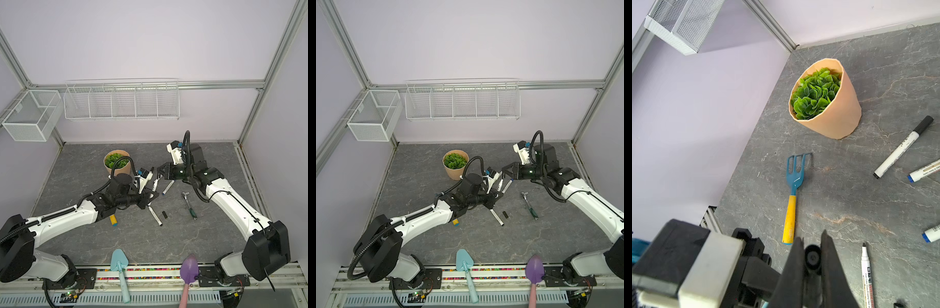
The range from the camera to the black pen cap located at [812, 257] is 8.0 centimeters.
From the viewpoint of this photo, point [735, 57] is 65.6 centimeters away.
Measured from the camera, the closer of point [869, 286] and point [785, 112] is point [869, 286].
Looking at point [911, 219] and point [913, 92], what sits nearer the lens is point [911, 219].
